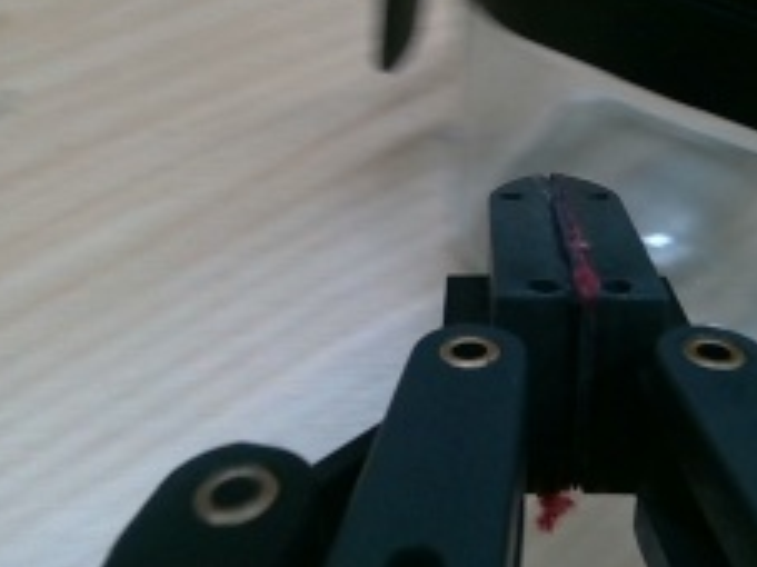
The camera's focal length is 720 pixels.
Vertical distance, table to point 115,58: 0.000 meters
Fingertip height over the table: 0.041 meters
